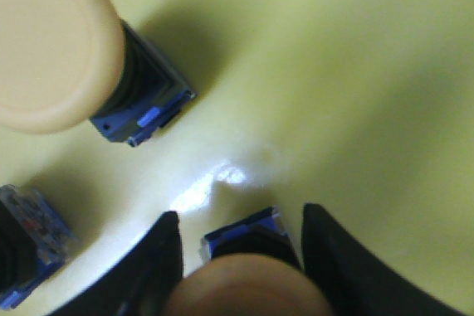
The left/right displacement of the yellow tray at (x=349, y=80) relative to the tool tip is 0.044 meters right.
In the end effector frame, the vertical misalignment between the approach axis and the yellow tray at (x=349, y=80) is 0.031 meters up.
Moving straight along its axis, the tool tip reaches the level of the yellow tray at (x=349, y=80) after 0.064 meters.
Right now, the yellow button at (x=250, y=292) is 0.038 meters from the gripper tips.
